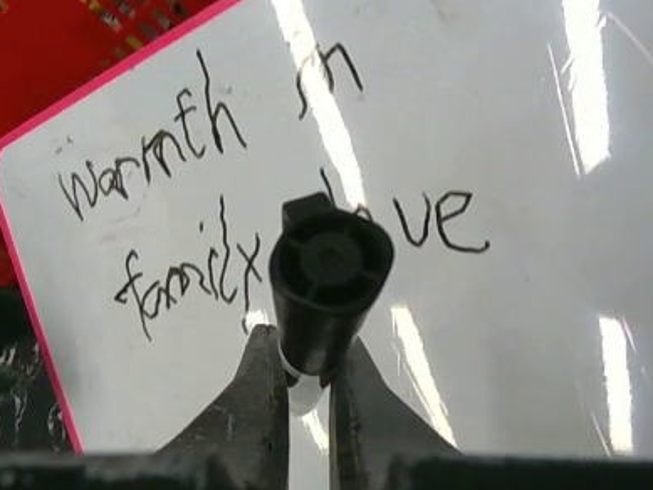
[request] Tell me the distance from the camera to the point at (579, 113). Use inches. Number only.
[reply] 9.2
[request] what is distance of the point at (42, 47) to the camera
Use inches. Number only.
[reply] 19.2
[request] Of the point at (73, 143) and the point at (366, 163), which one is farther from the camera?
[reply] point at (73, 143)
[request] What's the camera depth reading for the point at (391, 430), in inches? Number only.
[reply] 3.5
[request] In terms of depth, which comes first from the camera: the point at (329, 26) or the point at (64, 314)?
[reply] point at (329, 26)
